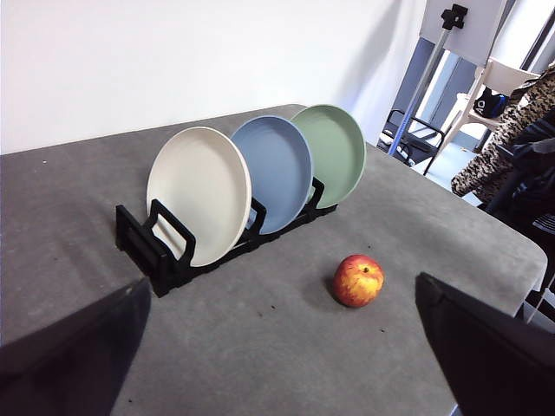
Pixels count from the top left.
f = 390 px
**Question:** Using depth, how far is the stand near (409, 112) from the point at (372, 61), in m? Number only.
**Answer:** 0.225

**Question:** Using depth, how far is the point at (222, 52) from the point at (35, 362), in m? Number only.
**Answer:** 0.946

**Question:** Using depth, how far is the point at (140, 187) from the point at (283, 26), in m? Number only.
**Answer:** 0.575

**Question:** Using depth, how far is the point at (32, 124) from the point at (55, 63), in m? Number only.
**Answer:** 0.118

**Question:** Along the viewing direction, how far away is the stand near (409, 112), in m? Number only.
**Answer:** 1.409

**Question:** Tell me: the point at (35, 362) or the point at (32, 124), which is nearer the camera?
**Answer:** point at (35, 362)

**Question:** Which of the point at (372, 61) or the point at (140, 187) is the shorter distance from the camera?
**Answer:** point at (140, 187)

